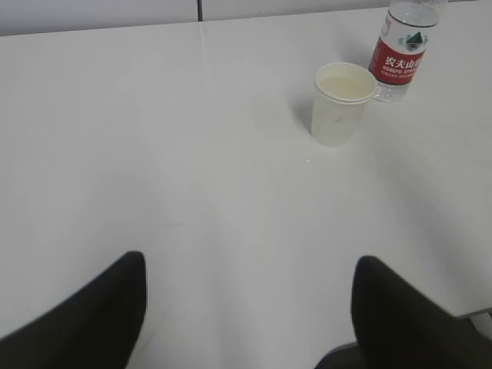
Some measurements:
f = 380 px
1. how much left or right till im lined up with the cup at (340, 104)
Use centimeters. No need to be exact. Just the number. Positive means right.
10
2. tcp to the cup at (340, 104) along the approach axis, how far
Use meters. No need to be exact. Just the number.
0.32
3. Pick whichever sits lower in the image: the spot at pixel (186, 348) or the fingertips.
the spot at pixel (186, 348)
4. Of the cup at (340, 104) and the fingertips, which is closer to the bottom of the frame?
the fingertips
